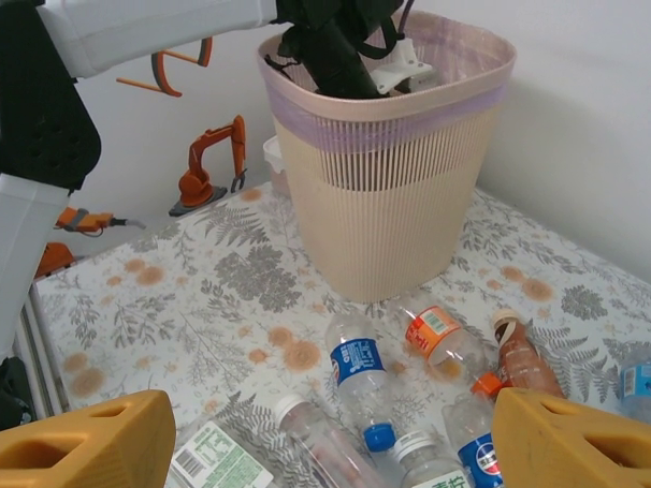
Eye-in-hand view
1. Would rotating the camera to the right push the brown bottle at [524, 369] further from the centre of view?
No
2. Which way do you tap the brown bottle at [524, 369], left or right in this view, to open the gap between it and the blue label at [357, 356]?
Right
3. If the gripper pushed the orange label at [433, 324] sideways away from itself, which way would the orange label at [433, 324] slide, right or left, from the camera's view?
Right
